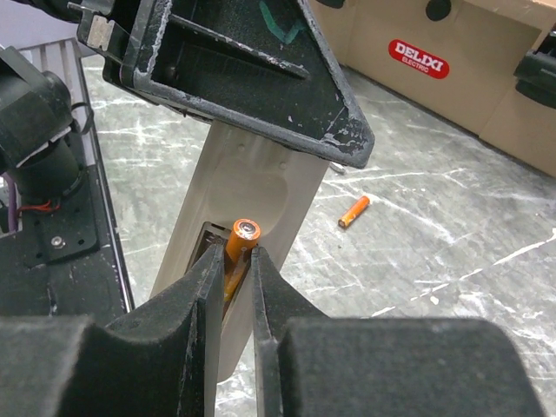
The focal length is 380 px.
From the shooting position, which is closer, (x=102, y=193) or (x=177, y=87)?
(x=177, y=87)

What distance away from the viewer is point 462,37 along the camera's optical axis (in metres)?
0.40

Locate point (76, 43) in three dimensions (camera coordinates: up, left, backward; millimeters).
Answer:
(261, 319, -570)

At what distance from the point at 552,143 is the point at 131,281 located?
1.463 feet

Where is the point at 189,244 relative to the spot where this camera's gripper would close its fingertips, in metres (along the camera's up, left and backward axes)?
(0.003, 0.020, -0.004)

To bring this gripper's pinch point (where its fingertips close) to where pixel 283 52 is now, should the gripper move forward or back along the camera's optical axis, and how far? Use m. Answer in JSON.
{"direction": "back", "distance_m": 0.021}

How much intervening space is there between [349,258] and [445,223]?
112 mm

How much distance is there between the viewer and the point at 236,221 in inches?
5.80

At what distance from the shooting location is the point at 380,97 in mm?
510

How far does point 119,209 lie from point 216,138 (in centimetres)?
29.1

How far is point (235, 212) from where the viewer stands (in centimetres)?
14.7

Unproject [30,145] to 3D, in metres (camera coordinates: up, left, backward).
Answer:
(0.053, 0.209, -0.302)

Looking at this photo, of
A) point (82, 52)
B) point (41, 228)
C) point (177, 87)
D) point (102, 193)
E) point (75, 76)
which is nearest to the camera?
point (177, 87)

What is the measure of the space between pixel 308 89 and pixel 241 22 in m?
0.03

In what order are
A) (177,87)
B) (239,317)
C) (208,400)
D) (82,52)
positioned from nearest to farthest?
1. (208,400)
2. (177,87)
3. (239,317)
4. (82,52)

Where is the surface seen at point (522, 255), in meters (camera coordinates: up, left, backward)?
(-0.046, -0.238, -0.384)

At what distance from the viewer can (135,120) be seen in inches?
18.60

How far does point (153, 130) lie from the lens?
46.2 centimetres

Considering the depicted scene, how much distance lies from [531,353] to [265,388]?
361 millimetres

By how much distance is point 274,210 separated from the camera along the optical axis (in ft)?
0.48

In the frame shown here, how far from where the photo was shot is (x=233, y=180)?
0.474 ft

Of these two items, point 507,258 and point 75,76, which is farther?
point 75,76

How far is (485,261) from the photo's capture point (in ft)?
1.24

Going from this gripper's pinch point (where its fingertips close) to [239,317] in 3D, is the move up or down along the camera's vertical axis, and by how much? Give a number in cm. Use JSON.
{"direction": "down", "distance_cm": 2.8}

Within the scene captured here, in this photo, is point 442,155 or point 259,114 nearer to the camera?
point 259,114

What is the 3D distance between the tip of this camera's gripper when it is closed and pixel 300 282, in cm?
21.6

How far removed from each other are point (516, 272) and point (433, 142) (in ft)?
0.57
